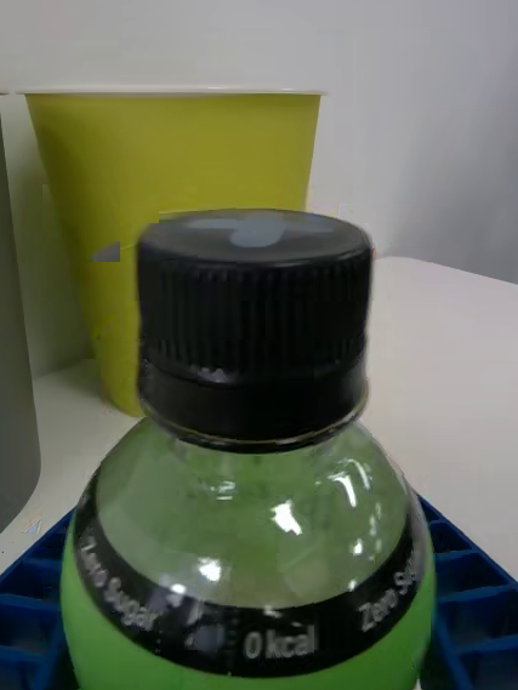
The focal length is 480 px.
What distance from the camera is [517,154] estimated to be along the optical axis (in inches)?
34.10

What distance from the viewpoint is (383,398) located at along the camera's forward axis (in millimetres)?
402

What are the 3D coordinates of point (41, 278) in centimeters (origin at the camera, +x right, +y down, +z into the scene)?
(-18.8, -5.8, 40.8)

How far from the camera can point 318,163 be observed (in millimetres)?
585

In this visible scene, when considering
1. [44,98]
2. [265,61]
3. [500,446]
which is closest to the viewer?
[44,98]

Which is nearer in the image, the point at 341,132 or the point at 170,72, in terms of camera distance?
the point at 170,72

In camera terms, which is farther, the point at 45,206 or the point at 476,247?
the point at 476,247

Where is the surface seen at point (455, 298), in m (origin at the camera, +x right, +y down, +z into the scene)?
(0.248, -0.059, 0.604)

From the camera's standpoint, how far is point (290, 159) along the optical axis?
0.308m

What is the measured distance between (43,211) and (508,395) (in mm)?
420

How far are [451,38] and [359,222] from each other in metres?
0.278

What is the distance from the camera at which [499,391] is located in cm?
41.3

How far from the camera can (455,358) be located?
466 mm

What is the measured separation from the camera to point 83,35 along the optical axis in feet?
1.200

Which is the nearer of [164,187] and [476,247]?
[164,187]

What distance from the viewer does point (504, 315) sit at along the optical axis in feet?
1.829

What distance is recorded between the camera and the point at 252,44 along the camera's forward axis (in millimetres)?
465

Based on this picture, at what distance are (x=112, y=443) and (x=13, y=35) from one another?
0.992ft

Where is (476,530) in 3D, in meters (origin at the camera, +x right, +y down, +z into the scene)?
(0.127, 0.109, 0.279)

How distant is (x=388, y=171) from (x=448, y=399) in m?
0.404

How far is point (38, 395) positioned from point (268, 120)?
288mm

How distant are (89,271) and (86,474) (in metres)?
0.138

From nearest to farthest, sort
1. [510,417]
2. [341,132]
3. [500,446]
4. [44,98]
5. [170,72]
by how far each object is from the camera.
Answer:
[44,98]
[500,446]
[510,417]
[170,72]
[341,132]
